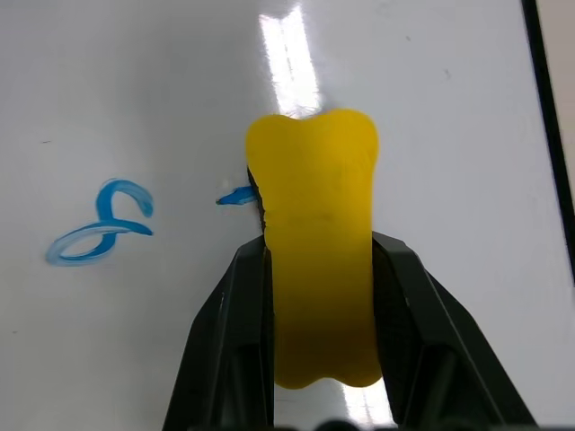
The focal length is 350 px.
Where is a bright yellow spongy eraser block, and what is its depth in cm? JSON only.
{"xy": [312, 165], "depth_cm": 8.6}
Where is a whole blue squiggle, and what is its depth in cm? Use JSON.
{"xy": [109, 226], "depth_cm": 10.5}
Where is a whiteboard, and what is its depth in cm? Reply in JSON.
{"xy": [140, 92], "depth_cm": 10.4}
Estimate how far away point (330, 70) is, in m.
0.11
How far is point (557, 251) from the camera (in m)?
0.12
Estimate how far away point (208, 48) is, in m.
0.10
